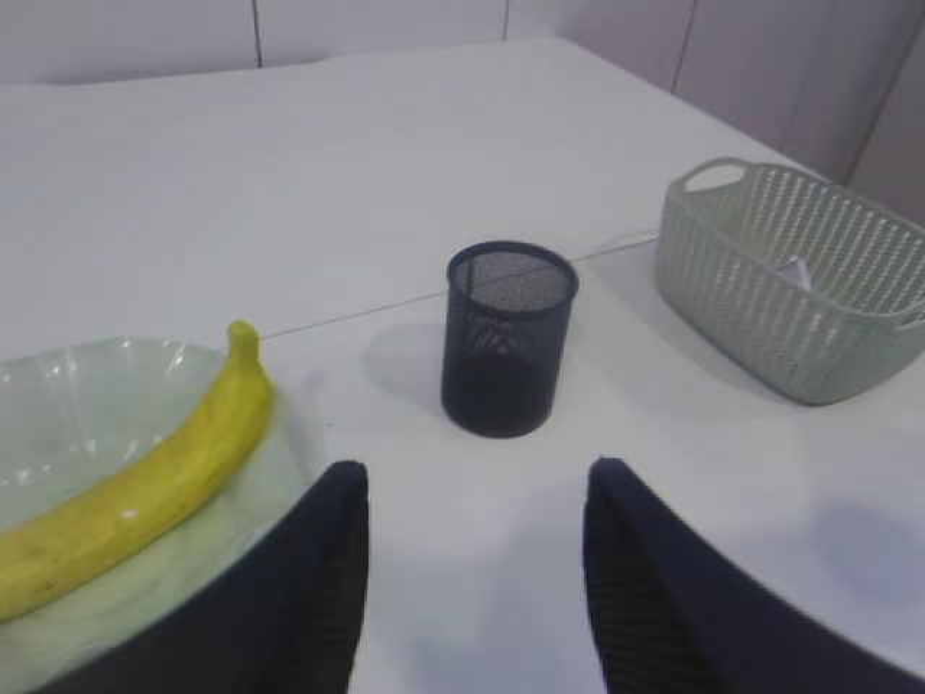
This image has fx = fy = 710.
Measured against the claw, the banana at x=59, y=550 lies left.
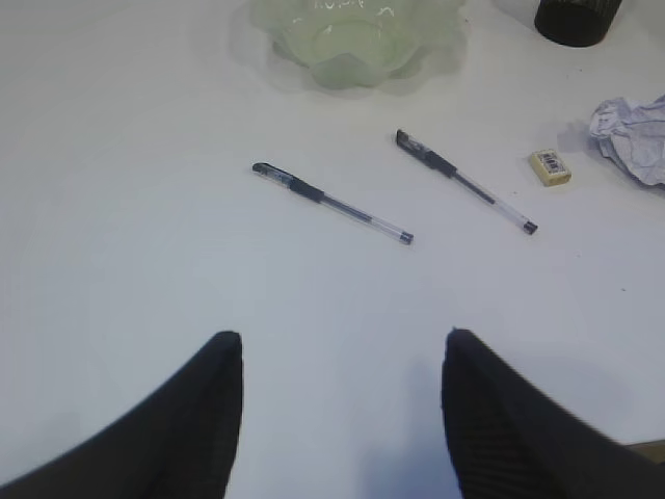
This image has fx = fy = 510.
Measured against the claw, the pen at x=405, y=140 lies right.
